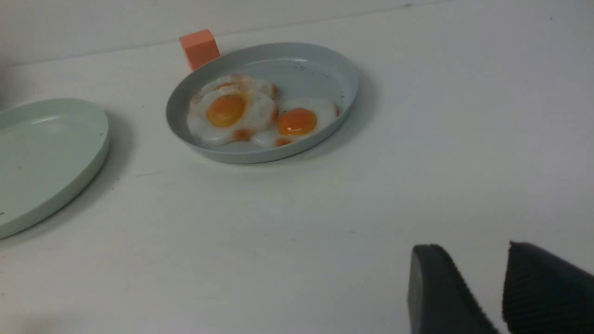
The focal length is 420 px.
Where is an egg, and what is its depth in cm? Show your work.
Pixel: (227, 113)
Edges: (187, 121), (277, 106)
Apparent span = √((277 − 187)² + (121 − 106)²) = 91 px
True span ≈ 9.2 cm
Distance from the camera = focal length × true span / apparent span = 420 × 9.2 / 91 = 42.5 cm
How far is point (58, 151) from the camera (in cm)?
41.5
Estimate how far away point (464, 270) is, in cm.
26.3
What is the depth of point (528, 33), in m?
0.454
